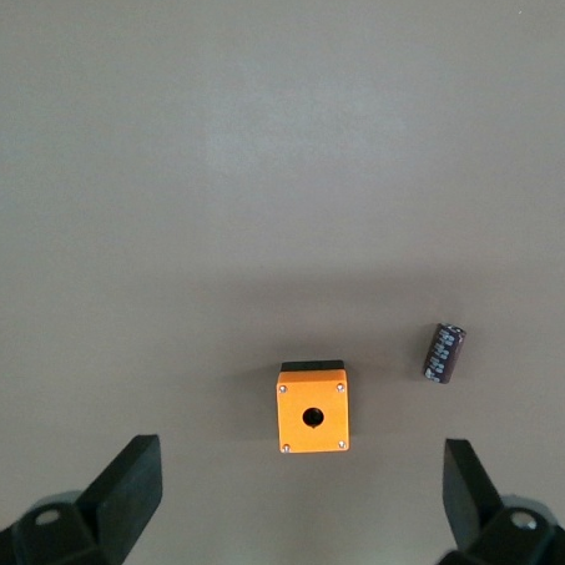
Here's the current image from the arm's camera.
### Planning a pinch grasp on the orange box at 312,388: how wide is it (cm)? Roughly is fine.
about 7 cm

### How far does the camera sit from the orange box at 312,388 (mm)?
about 489 mm

